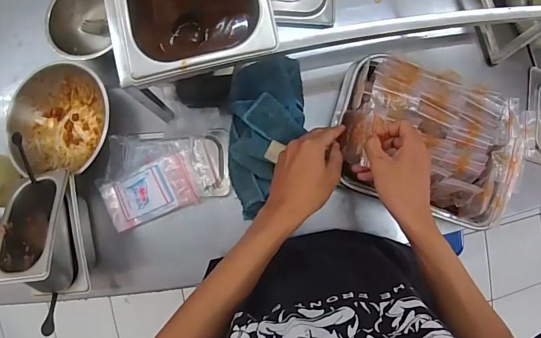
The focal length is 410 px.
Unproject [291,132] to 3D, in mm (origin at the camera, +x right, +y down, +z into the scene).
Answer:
(30, -53, 581)

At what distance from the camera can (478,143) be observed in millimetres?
563

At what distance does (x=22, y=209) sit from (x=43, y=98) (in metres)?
0.206

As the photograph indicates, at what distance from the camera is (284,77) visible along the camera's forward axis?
2.033 ft

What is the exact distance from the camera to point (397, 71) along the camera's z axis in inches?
22.50

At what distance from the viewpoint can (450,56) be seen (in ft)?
2.288

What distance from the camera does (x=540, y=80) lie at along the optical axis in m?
0.645

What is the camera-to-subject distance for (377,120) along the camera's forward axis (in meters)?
0.495

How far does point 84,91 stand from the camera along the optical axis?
0.645m

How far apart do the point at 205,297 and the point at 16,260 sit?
324 mm

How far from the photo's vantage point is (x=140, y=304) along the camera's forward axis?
4.921 ft

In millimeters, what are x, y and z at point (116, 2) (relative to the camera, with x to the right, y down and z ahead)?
(-167, -182, 398)

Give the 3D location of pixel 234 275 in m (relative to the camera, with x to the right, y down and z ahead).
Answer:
(-0.039, 0.114, 0.428)

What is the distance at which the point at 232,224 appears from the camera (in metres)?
0.630

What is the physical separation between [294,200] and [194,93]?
249mm
